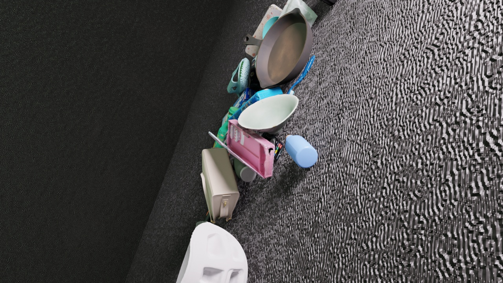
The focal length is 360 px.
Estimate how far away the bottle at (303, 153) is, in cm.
78.8
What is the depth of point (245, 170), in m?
1.010
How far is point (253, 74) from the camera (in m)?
1.322
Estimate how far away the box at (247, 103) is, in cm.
114.9
